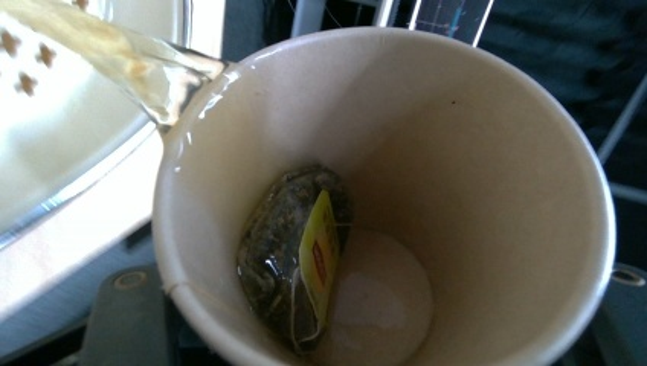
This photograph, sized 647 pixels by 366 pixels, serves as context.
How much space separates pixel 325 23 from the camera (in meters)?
1.859

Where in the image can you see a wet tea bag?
(295,252)

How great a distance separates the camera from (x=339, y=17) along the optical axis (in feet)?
5.894

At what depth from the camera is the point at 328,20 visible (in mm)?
1848

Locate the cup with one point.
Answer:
(395, 189)

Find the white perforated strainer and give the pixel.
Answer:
(54, 98)

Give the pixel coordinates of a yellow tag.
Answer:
(319, 255)
